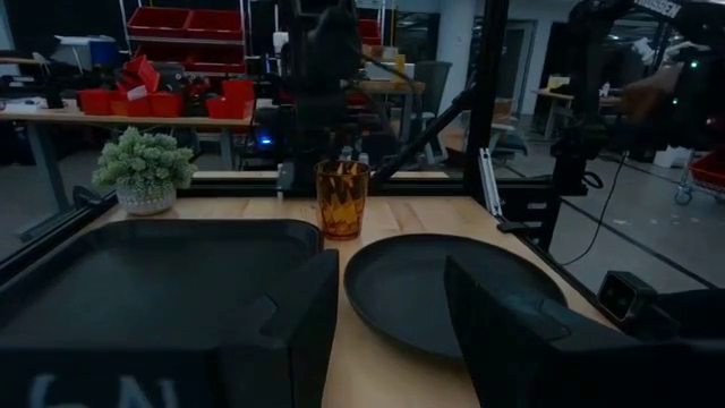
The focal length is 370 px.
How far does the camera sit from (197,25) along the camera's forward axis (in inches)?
136.71

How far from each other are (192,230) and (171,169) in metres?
0.127

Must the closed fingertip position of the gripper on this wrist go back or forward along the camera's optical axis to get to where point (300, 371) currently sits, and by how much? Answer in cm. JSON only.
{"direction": "back", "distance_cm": 4.6}

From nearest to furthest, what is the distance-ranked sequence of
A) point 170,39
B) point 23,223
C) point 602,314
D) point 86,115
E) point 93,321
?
point 93,321, point 602,314, point 86,115, point 23,223, point 170,39

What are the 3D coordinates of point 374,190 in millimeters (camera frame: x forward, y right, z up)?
(787, 20, 35)

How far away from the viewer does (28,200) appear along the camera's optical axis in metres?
2.795

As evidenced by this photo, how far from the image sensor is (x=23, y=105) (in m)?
2.181

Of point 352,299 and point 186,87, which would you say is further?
point 186,87

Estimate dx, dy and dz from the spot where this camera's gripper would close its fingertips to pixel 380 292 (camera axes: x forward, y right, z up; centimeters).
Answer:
(33.9, 0.8, -8.5)

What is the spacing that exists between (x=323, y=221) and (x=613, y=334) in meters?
0.540

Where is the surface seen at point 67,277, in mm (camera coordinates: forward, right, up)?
(455, -373, -87)

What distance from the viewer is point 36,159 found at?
238.7cm

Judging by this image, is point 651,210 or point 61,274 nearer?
point 61,274

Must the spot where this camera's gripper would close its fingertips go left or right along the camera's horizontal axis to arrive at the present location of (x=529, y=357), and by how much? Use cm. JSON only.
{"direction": "right", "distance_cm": 1.9}

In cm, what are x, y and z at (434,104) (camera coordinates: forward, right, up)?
(246.9, 46.6, 69.1)

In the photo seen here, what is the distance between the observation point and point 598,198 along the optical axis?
3223 mm

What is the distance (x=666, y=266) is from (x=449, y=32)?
12.304 feet

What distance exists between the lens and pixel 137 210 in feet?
2.046

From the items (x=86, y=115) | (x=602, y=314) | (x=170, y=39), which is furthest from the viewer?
(x=170, y=39)

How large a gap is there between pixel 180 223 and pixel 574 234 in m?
2.724

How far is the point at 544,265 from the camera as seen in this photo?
1.733 feet

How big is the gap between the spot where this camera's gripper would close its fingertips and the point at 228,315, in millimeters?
346

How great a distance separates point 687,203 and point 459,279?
167.29 inches

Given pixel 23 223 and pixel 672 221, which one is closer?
pixel 23 223

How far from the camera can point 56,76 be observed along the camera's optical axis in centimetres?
253.3

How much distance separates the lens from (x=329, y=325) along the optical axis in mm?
88

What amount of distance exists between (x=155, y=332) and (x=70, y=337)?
79 millimetres
